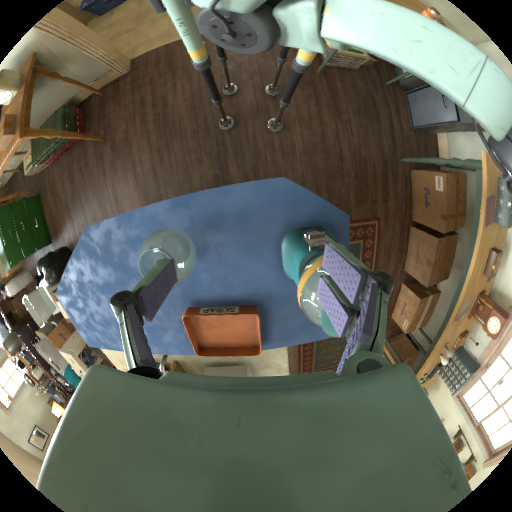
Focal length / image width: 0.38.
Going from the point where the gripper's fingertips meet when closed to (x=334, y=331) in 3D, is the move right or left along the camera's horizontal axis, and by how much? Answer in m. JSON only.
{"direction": "right", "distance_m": 0.113}

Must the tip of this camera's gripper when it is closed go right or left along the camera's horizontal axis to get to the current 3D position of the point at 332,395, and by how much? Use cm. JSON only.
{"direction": "right", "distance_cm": 2.0}

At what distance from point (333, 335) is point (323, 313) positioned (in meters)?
0.049

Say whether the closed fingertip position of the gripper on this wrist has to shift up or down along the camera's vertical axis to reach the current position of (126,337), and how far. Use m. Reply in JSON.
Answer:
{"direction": "down", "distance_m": 0.021}

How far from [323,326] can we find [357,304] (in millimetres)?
54

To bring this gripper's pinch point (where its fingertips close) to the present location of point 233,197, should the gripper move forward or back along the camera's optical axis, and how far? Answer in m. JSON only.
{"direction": "forward", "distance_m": 0.254}

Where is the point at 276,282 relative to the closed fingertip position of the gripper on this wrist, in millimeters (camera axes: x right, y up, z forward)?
(55, -52, 335)

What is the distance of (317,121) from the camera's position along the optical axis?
100.1 centimetres

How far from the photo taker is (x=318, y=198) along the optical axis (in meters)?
0.388

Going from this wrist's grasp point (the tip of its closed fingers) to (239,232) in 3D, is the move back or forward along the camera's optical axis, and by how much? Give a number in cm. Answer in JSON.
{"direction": "forward", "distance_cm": 28.4}

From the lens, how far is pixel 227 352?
0.530 meters

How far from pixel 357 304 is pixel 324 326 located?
0.174 feet

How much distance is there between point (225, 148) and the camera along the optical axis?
106.8 centimetres

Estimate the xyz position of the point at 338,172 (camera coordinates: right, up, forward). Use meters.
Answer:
(0.558, 0.564, 1.139)

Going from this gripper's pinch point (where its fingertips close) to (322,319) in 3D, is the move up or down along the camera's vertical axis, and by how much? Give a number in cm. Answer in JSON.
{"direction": "down", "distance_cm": 7.0}

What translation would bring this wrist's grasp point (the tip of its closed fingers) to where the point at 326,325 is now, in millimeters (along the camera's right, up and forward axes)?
(99, -80, 104)

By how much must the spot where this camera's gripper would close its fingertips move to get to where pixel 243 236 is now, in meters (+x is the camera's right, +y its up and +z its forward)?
(-0.022, 0.055, 0.287)

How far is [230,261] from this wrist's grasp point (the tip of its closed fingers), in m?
0.314

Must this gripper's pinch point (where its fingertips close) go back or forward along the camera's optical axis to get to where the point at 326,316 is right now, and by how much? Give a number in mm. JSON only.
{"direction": "forward", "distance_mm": 99}

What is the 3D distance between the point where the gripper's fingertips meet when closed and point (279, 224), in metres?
0.296
